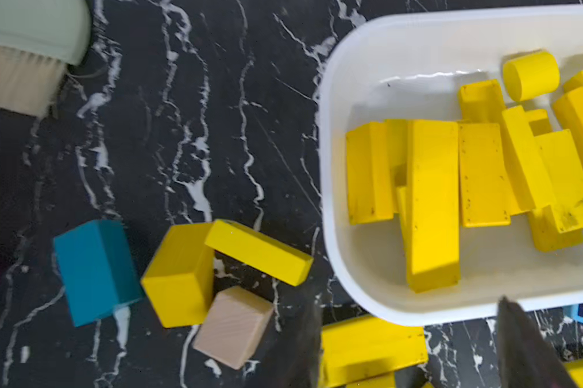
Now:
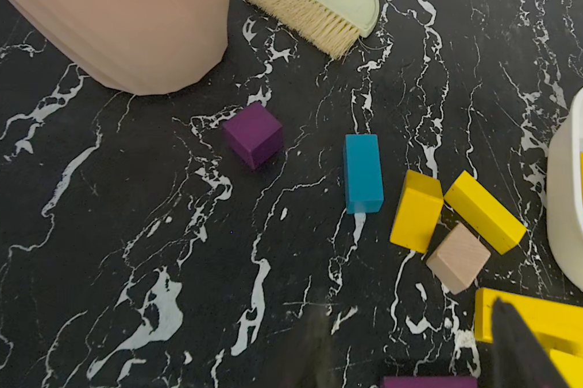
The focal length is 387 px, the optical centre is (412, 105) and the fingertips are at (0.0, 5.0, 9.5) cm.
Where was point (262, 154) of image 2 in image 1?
out of view
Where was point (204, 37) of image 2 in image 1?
out of view
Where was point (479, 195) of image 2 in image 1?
[242, 241]
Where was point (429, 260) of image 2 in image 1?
[198, 344]
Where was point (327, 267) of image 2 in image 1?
out of view
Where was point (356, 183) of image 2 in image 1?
[77, 300]
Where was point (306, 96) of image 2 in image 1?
[16, 187]
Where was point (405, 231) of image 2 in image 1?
[173, 312]
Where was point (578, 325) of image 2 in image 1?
[390, 335]
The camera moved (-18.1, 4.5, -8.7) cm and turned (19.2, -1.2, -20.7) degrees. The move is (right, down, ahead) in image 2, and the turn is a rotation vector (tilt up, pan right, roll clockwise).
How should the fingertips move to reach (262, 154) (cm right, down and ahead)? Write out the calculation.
Same point in image 1: out of view, so can't triangulate
Depth by eye ≈ 28.4 cm
Right of the camera ≈ -11.0 cm
Down from the camera ≈ 3.3 cm
From the fingertips = (right, down, depth) - fingertips = (-11.0, 3.3, 28.4) - (0.0, 5.0, 9.5) = (-11.0, -1.7, 18.9) cm
Between the fingers? no
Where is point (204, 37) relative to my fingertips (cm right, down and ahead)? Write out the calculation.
Same point in image 1: out of view, so can't triangulate
Depth by eye ≈ 28.1 cm
Right of the camera ≈ -15.1 cm
Down from the camera ≈ -4.7 cm
From the fingertips = (right, down, depth) - fingertips = (-15.1, -4.7, 28.1) - (0.0, 5.0, 9.5) = (-15.1, -9.7, 18.6) cm
Between the fingers? no
